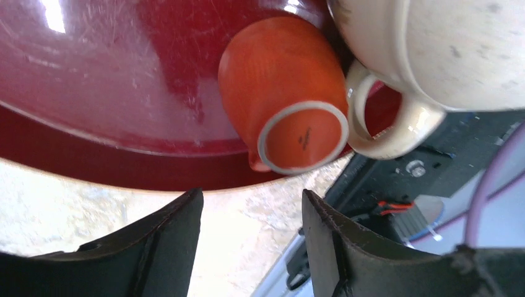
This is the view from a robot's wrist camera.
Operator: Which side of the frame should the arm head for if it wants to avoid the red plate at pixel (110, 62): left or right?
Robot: right
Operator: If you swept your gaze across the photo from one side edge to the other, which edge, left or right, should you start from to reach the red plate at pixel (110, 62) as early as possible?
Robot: left
